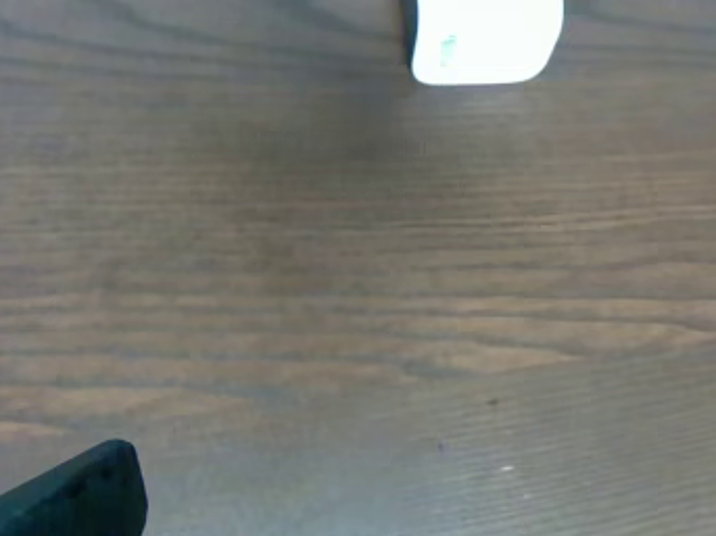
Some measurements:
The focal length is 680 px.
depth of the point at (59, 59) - 40.7 centimetres
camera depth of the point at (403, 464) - 36.0 centimetres
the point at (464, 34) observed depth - 38.2 centimetres
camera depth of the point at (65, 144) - 39.4 centimetres
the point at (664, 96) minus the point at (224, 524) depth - 9.6 centimetres
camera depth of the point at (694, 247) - 41.1 centimetres
